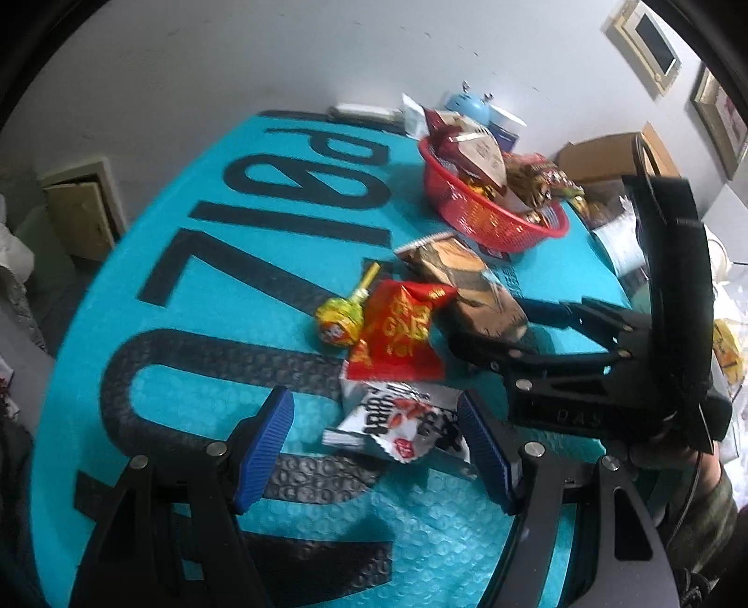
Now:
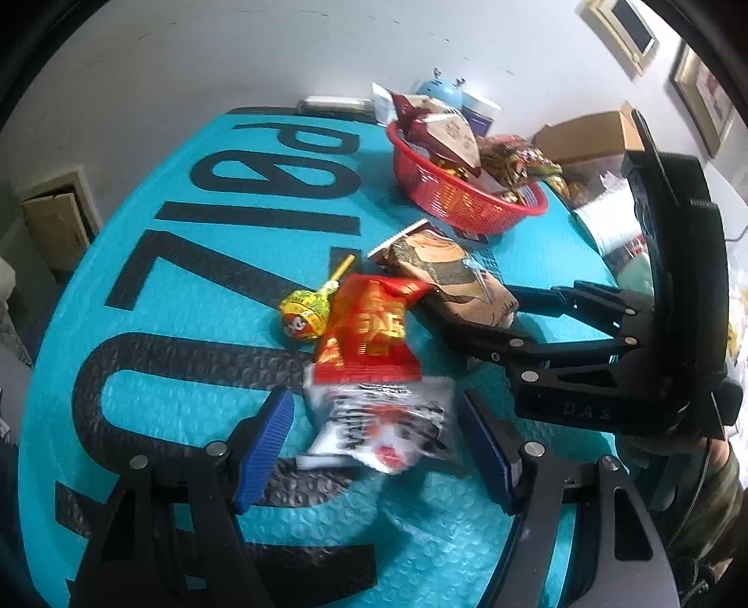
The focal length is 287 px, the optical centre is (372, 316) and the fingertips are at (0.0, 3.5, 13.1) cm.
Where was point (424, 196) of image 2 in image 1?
[452, 212]
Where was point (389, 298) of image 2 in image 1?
[415, 302]
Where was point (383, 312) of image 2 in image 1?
[408, 316]
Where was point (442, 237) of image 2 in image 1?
[465, 248]
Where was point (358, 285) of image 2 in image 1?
[386, 292]
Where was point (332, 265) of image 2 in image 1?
[363, 273]
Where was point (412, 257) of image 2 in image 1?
[435, 260]
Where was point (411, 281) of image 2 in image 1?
[437, 286]
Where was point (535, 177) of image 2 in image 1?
[558, 198]
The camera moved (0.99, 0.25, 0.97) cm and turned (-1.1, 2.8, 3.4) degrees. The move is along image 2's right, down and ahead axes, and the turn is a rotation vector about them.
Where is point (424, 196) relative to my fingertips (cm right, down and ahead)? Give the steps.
Same point in image 1: (452, 212)
Lens distortion: small
With the camera's turn undone = (452, 212) rotated by (1.1, -2.8, -3.4) degrees = (431, 203)
Parallax in x = 431 − 424 = 7 px, too small to triangulate
Estimated depth ≈ 22.8 cm
Right of the camera ≈ 4.5 cm
Down from the camera ≈ -10.3 cm
From the fingertips = (right, down, depth) − fingertips = (4.5, -10.3, 22.8) − (0.0, 3.5, 13.1) = (4.5, -13.8, 9.7) cm
Between the fingers? no
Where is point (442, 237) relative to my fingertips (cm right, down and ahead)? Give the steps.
Same point in image 1: (465, 248)
Lens distortion: small
With the camera's turn undone = (465, 248) rotated by (1.1, -2.8, -3.4) degrees = (446, 238)
Parallax in x = 446 − 442 = 4 px, too small to triangulate
Estimated depth ≈ 19.6 cm
Right of the camera ≈ 5.0 cm
Down from the camera ≈ -5.6 cm
From the fingertips = (right, down, depth) − fingertips = (5.0, -5.6, 19.6) − (0.0, 3.5, 13.1) = (5.0, -9.1, 6.5) cm
Between the fingers? no
